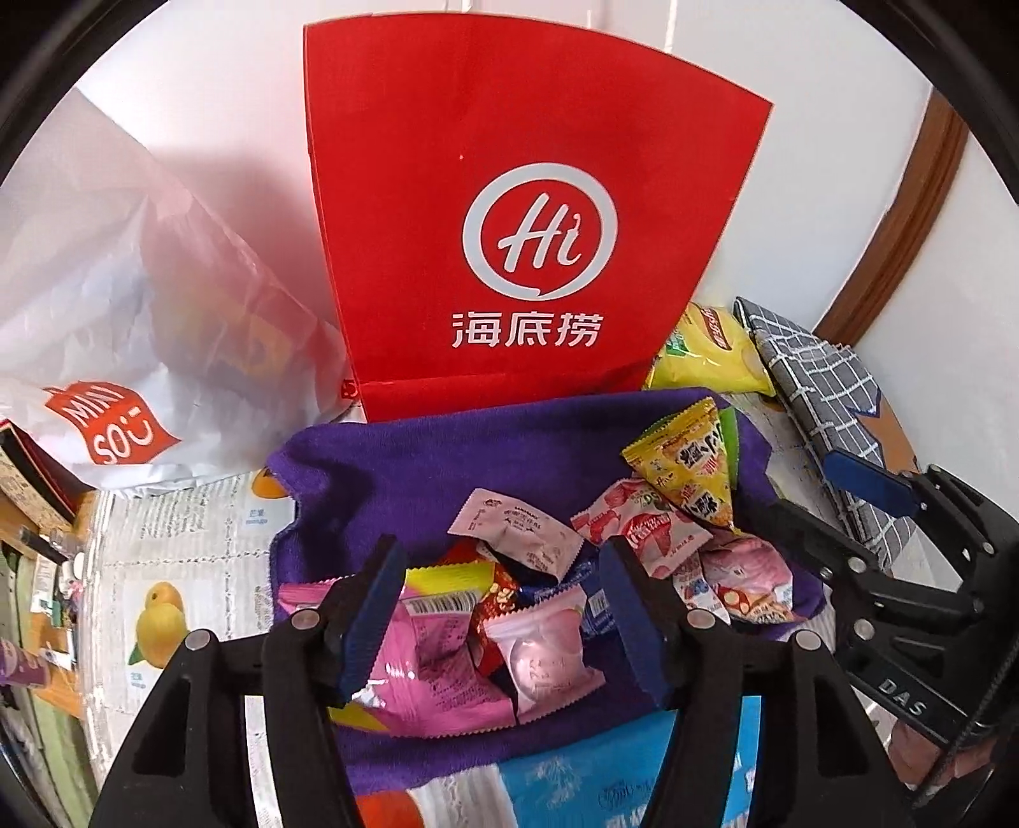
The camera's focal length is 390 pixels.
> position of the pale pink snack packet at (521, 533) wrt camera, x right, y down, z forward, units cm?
(1.1, 5.1, 21.7)
